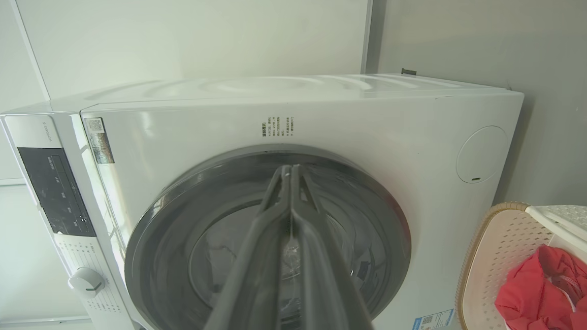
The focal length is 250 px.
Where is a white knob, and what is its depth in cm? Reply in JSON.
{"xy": [86, 282], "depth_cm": 45.1}
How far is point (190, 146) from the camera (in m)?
0.38
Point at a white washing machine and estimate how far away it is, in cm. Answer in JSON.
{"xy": [152, 156], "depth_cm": 37.1}
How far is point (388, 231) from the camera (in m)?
0.44
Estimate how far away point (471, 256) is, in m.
0.42
